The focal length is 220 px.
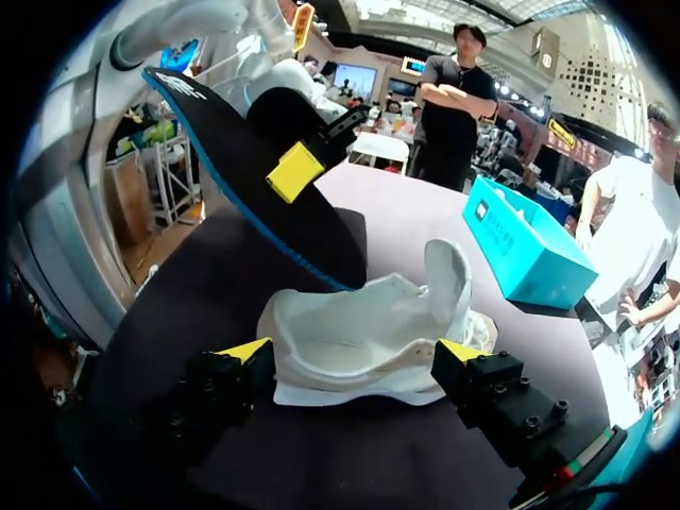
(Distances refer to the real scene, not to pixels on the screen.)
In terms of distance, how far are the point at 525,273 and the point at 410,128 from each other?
2797 millimetres

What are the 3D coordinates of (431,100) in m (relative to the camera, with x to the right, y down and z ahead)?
(0.432, -0.900, 0.960)

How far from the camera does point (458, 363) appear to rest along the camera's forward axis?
3.14 inches

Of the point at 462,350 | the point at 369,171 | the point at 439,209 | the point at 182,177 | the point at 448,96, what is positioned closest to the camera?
the point at 462,350

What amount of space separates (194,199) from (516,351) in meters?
2.42

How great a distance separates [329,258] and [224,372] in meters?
0.09

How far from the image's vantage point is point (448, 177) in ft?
4.07

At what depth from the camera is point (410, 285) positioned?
0.662 ft

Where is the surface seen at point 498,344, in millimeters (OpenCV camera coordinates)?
(234, 136, 290)

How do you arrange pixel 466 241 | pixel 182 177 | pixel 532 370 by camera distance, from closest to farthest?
pixel 532 370, pixel 466 241, pixel 182 177

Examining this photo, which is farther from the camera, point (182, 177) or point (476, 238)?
point (182, 177)

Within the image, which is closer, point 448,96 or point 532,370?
point 532,370

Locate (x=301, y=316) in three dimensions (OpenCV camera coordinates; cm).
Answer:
(-4.8, 4.9, 19.2)

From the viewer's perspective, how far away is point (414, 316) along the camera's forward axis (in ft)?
0.68

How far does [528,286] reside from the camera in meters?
0.35

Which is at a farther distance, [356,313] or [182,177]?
[182,177]

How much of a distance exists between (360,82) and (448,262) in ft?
22.62

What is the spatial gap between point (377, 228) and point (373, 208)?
9.3cm

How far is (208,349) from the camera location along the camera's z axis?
0.688 ft

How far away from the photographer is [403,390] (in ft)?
0.60

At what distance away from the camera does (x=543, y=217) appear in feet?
1.81

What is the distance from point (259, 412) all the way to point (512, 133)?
5.33 meters

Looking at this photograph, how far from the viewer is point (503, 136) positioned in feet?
10.94
